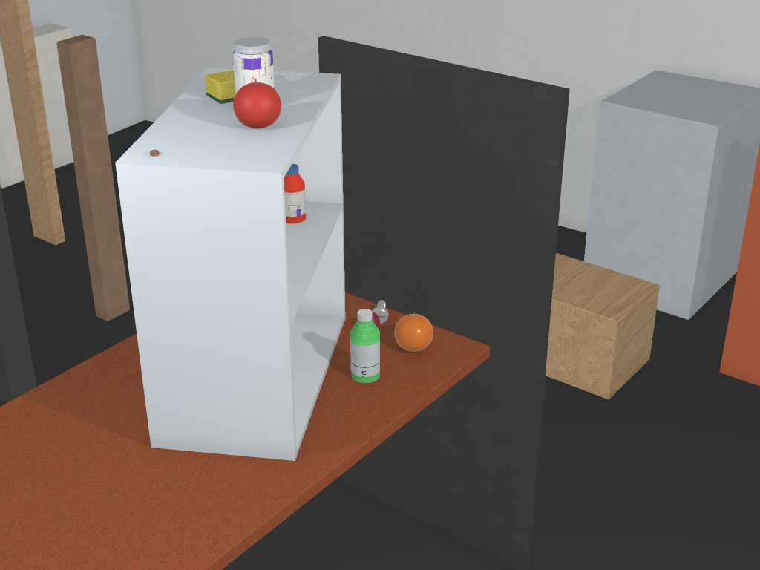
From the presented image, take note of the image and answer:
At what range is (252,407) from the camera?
6.424 ft

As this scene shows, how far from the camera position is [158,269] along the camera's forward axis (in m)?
1.849

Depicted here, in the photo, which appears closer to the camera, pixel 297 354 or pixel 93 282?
pixel 297 354

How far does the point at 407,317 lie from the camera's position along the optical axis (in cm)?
231.4

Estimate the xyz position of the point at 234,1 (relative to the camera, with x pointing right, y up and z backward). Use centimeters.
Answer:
(-71.2, 139.2, -532.3)

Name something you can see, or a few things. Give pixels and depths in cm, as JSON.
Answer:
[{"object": "bottle", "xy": [295, 196], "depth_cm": 219.0}]

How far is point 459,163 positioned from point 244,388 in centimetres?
85.0

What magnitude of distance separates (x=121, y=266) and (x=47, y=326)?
1.166 ft

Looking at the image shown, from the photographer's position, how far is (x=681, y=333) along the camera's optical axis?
13.110 ft

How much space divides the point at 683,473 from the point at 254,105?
79.21 inches

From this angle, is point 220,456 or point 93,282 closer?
point 220,456

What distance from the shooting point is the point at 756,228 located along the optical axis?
11.394 feet

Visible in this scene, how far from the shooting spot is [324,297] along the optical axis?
2.424 metres

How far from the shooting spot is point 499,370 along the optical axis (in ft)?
8.791

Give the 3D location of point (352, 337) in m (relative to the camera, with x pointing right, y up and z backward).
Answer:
(-0.055, -0.106, -2.190)

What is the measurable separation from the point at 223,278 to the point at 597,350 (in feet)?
6.553

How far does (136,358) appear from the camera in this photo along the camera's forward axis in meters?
2.311

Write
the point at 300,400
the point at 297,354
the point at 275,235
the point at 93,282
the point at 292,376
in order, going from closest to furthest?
1. the point at 275,235
2. the point at 292,376
3. the point at 300,400
4. the point at 297,354
5. the point at 93,282
